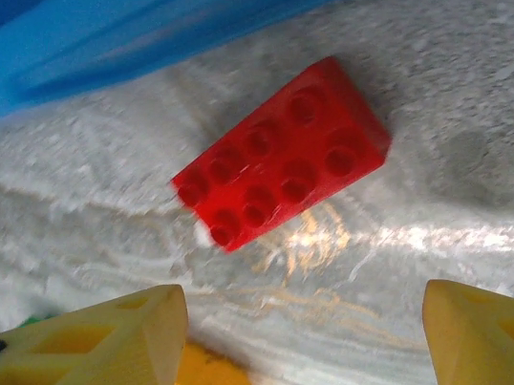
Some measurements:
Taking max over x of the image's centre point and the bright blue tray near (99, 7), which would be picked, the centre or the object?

The centre

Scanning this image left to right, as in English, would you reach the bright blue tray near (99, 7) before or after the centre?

Before

